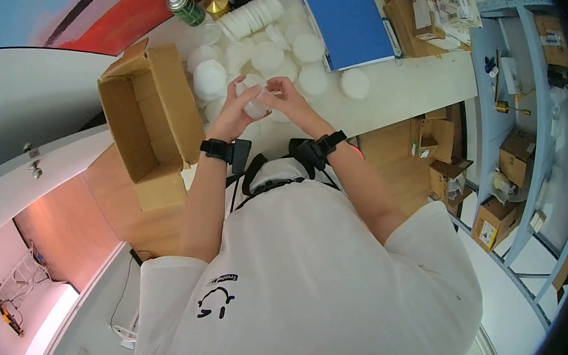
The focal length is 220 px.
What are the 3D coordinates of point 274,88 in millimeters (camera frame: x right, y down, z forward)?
(-19, -199, 454)

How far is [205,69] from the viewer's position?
1.617 ft

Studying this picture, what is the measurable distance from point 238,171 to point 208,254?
17.4cm

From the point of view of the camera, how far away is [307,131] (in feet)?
1.40

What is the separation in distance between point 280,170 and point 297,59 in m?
0.33

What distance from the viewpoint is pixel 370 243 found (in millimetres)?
256

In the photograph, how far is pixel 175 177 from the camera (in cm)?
49.5

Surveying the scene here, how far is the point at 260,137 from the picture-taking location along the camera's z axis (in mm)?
664

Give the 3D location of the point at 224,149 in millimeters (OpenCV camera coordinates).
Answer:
(-116, -55, 411)

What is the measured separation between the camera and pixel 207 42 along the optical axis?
1.652 feet

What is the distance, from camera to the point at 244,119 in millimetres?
439

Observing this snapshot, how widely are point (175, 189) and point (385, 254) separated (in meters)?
0.47

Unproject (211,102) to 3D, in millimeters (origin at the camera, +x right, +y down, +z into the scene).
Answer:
(-201, -209, 557)

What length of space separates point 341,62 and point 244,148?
1.328ft

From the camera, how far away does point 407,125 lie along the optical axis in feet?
4.66

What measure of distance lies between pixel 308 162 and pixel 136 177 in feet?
1.56

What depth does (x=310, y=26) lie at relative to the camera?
0.53 metres
